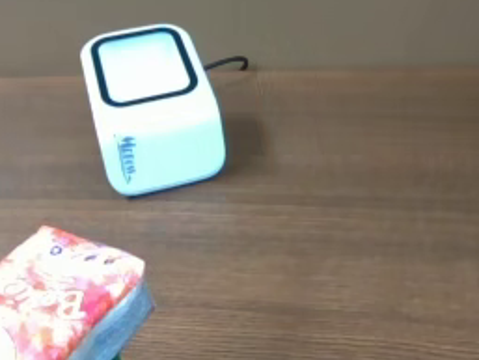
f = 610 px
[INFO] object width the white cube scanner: 87 mm.
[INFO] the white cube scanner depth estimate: 432 mm.
